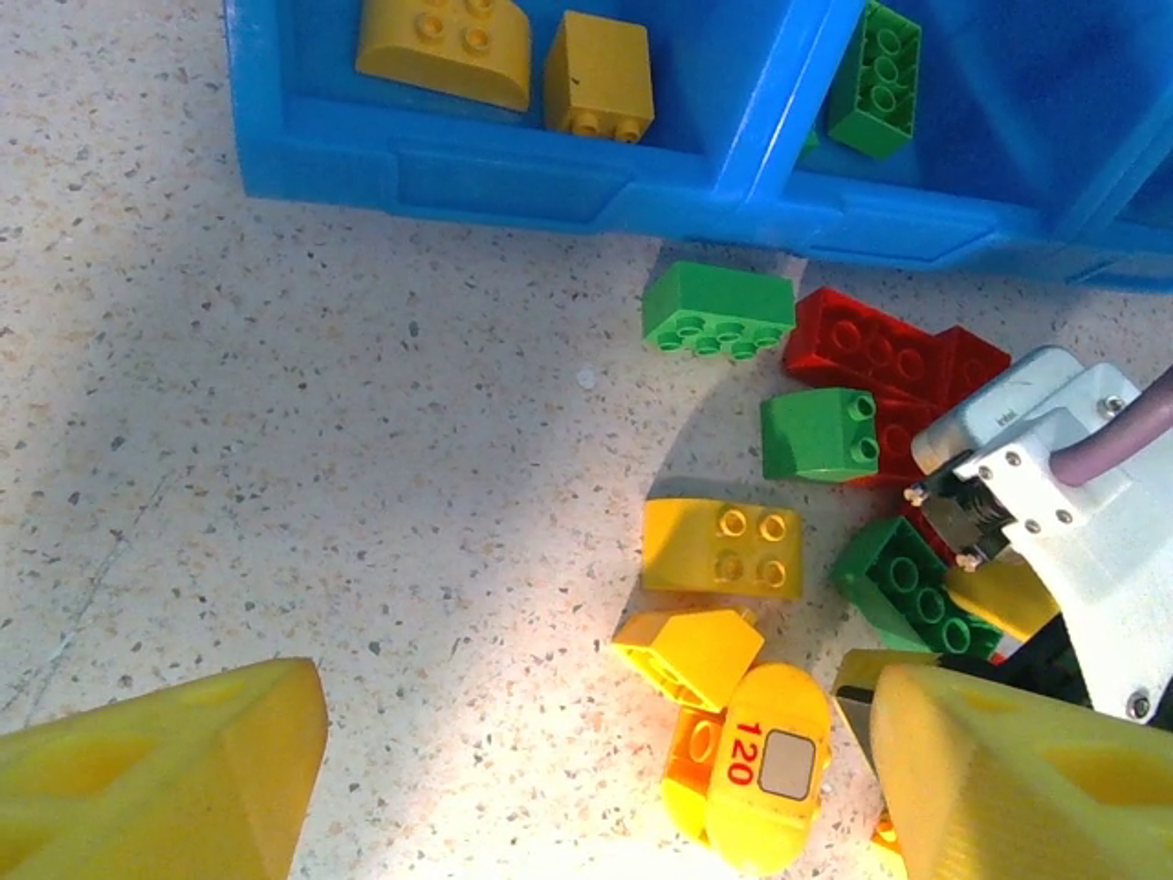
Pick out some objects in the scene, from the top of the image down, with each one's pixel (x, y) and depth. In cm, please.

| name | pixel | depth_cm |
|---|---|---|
| yellow toy block | [477, 50] | 24.8 |
| yellow toy block | [598, 76] | 25.0 |
| green toy block | [871, 109] | 31.0 |
| blue plastic bin | [1041, 145] | 28.3 |
| green toy block | [701, 308] | 24.8 |
| red toy block | [838, 338] | 28.4 |
| green toy block | [822, 435] | 26.1 |
| yellow toy block | [690, 545] | 24.3 |
| yellow toy block | [1012, 598] | 24.2 |
| yellow toy block | [697, 660] | 22.1 |
| yellow toy block | [745, 783] | 21.7 |

